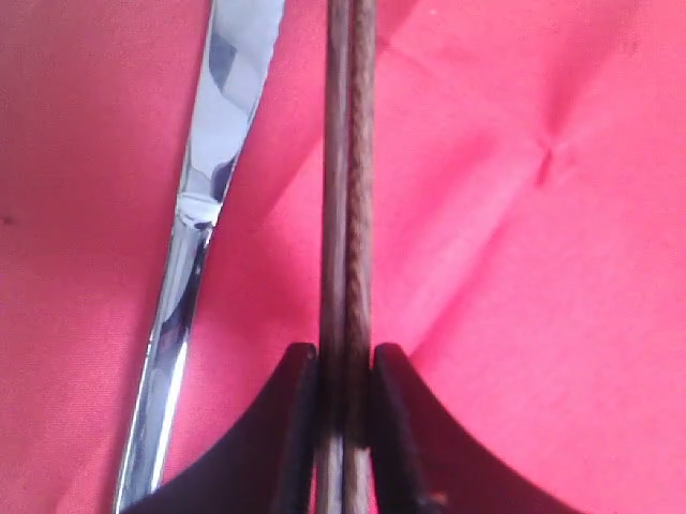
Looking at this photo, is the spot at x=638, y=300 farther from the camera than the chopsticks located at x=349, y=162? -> yes
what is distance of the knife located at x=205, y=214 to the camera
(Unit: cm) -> 13.4 centimeters
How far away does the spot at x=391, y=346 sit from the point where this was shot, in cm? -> 11.4 centimeters
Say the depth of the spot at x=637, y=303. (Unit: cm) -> 14.1 centimeters
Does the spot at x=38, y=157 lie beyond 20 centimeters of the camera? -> no
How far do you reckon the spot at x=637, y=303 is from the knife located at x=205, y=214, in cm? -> 11.5 centimeters
